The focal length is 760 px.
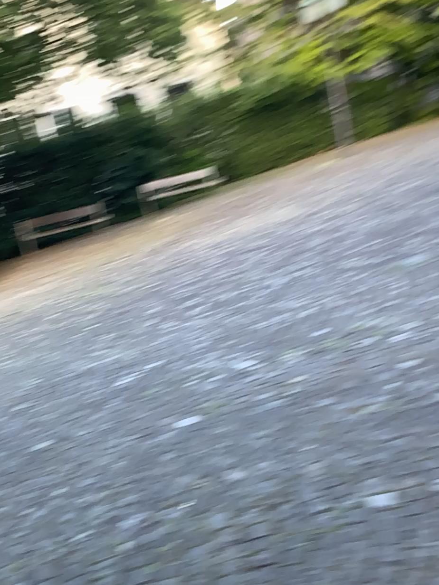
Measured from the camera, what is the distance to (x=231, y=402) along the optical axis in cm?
395

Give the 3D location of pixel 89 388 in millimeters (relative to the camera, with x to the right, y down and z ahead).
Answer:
(-857, 635, 4938)

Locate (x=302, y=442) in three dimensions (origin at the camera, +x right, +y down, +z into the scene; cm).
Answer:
(35, 64, 324)

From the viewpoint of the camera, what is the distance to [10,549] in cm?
300

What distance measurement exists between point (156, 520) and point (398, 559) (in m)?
1.02

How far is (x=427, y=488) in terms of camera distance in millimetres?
2606

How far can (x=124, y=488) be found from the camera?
329cm

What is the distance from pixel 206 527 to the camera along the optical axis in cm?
277

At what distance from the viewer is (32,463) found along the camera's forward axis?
12.8ft

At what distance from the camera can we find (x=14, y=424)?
15.2 ft

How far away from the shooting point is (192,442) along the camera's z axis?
359 centimetres

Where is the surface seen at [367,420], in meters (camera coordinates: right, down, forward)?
(0.62, 0.55, 3.26)

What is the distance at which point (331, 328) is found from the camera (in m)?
4.68
